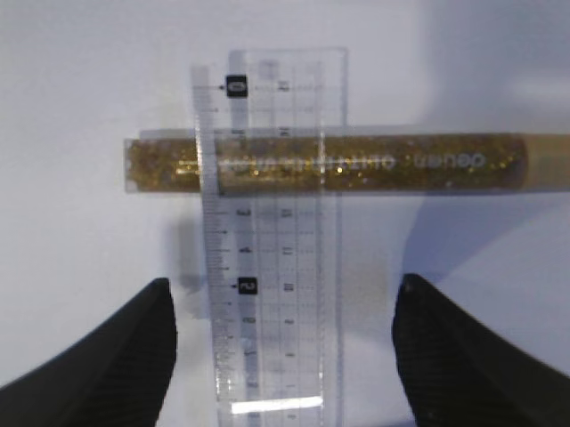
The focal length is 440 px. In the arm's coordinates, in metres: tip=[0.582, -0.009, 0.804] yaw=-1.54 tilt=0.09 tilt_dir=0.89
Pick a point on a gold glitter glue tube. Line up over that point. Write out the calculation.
Gold glitter glue tube: at (356, 162)
Spot straight below the gripper: (282, 288)
Error right in the image: about 0.018 m
Error up in the image: about 0.037 m
Image right, in the arm's axes = (cos(yaw), sin(yaw)) = (cos(-1.54), sin(-1.54)) = (0.031, -1.000)
Image up, in the arm's axes = (-sin(yaw), cos(yaw)) = (1.000, 0.031)
Move = error right * image right + error up * image up = 0.018 * (0.031, -1.000) + 0.037 * (1.000, 0.031) = (0.038, -0.017) m
Target = tip + move = (0.582, -0.009) + (0.038, -0.017) = (0.620, -0.026) m
Length of the move = sqrt(0.038^2 + (-0.017)^2) = 0.042 m
Already lined up (within 0.02 m)? 0.042 >= 0.02, so no
